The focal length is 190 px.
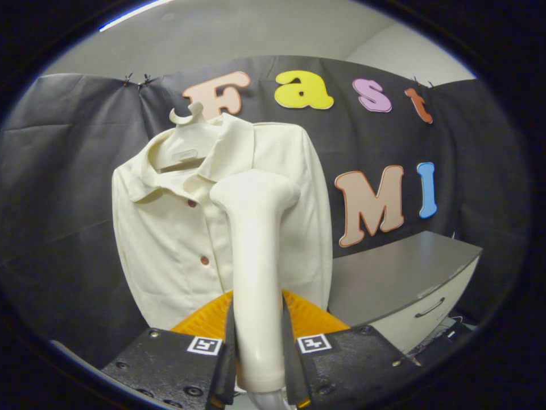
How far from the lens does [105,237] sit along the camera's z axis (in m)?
0.36

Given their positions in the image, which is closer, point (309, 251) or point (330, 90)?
point (309, 251)

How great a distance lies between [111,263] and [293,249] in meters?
0.51

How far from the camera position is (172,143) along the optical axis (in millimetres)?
284

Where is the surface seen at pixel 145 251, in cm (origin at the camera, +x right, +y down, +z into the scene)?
(-22.3, 9.3, 26.1)

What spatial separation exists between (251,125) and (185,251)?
0.26 m

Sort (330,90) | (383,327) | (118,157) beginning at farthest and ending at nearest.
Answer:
(330,90) → (118,157) → (383,327)

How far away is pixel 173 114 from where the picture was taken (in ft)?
0.93

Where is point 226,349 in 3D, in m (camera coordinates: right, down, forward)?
(-0.020, 0.076, 0.058)

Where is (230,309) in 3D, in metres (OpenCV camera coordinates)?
(-0.027, 0.077, 0.100)

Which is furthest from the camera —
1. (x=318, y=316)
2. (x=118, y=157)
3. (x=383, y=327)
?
(x=118, y=157)

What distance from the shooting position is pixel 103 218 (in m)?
0.37

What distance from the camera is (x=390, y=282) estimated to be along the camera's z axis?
0.35 meters

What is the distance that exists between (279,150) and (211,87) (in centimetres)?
59.1

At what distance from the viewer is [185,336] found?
0.190 feet

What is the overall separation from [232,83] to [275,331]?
0.82 meters

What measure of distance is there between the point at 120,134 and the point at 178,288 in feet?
2.07

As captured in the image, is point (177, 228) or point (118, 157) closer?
point (177, 228)

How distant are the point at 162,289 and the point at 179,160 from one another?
264mm

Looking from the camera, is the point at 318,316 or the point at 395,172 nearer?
the point at 318,316

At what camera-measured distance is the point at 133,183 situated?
0.844ft

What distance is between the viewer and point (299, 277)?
10.25 inches

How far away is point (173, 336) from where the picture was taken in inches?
2.18
